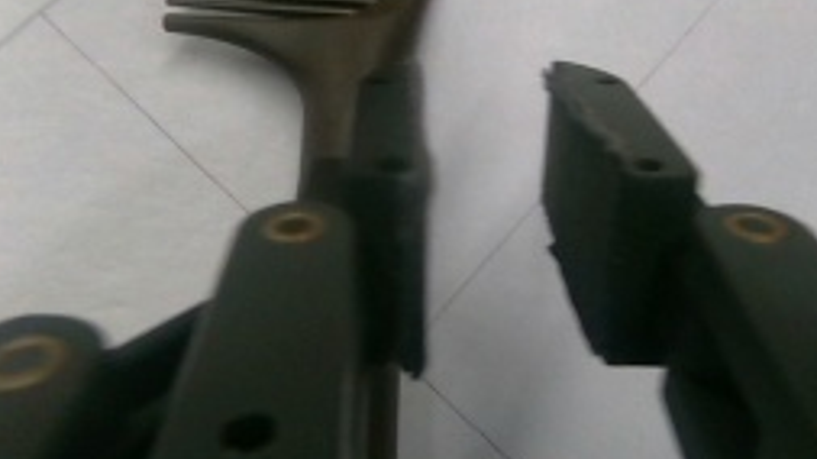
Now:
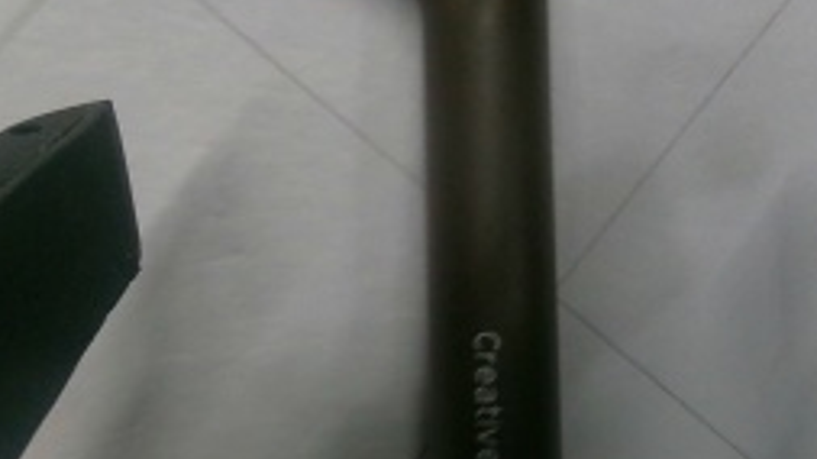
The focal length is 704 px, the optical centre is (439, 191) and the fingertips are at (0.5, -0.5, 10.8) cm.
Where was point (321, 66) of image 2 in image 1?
[213, 147]
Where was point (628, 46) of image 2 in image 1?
[476, 150]
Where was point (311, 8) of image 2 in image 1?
[211, 98]
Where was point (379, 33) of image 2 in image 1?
[266, 124]
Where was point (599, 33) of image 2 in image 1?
[451, 138]
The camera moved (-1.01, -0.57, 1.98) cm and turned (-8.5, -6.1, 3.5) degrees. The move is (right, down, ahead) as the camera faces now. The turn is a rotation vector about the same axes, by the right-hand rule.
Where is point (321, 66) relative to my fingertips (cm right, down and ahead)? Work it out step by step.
In image 1: (213, 147)
Lens distortion: small
Corrected for the turn = (213, 147) rotated by (8.5, 6.1, -3.5) degrees = (285, 55)
Disparity in x = 285 - 321 = -36 px
Pixels from centre = 285 - 439 = -154 px
Depth = (focal length * move right - pixels from centre * move ahead) / disparity = (704 * (-1.01) - (-154) * 1.98) / (-36) = (-711.04 - (-304.92)) / (-36) = -406.12 / (-36) = 11.3 cm
Right of the camera = (x - centre x) * depth / focal length = (321 - 439) * 11.3 / 704 = -1.9 cm
Down from the camera = (y - centre y) * depth / focal length = (66 - 191) * 11.3 / 704 = -2.0 cm
From the fingertips = (right, down, depth) - fingertips = (-1.9, -2.0, 11.3) - (0.5, -0.5, 10.8) = (-2.4, -1.5, 0.5) cm
Between the fingers? maybe
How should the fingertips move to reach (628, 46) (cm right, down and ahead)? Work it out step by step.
In image 1: (476, 150)
Lens distortion: small
Corrected for the turn = (476, 150) rotated by (8.5, 6.1, -3.5) degrees = (548, 38)
Disparity in x = 548 - 628 = -80 px
Pixels from centre = 548 - 439 = 109 px
Depth = (focal length * move right - pixels from centre * move ahead) / disparity = (704 * (-1.01) - 109 * 1.98) / (-80) = (-711.04 - 215.82) / (-80) = -926.86 / (-80) = 11.6 cm
Right of the camera = (x - centre x) * depth / focal length = (628 - 439) * 11.6 / 704 = 3.1 cm
Down from the camera = (y - centre y) * depth / focal length = (46 - 191) * 11.6 / 704 = -2.4 cm
From the fingertips = (right, down, depth) - fingertips = (3.1, -2.4, 11.6) - (0.5, -0.5, 10.8) = (2.6, -1.9, 0.8) cm
Between the fingers? maybe
